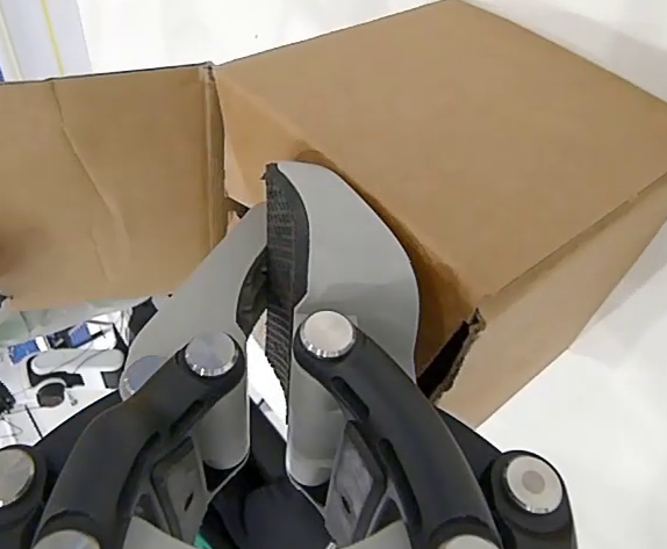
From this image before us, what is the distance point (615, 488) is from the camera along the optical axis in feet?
0.625

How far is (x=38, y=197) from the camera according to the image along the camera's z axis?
135mm

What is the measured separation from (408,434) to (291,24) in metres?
0.188

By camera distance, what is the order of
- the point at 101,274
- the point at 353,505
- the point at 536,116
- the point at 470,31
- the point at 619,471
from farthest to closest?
the point at 619,471, the point at 101,274, the point at 470,31, the point at 536,116, the point at 353,505

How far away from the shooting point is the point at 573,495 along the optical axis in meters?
0.210

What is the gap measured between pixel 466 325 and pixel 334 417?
0.078 feet

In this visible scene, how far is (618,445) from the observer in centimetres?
18.1

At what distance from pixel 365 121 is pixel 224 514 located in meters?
1.248

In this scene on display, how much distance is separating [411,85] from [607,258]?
0.051m

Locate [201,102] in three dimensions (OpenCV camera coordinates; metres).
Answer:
(-0.034, -0.043, 0.133)

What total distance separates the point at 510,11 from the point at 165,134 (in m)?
0.095

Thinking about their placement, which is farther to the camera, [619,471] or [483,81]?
[619,471]

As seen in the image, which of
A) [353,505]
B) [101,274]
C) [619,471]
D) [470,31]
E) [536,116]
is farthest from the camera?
[619,471]

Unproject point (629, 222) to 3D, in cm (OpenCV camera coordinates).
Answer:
(5.2, -0.9, 10.0)

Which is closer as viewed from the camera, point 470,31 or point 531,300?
point 531,300

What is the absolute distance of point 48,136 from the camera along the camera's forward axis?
0.410 feet

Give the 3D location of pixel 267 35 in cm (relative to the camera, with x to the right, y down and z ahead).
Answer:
(-3.1, -10.5, 23.0)

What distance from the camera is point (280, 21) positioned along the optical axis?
0.217m

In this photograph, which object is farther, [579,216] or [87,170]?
[87,170]

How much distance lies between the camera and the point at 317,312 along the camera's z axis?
0.088 meters

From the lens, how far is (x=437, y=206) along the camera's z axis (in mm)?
92

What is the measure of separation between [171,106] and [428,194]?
0.073 meters

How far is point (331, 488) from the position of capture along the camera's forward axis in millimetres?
94
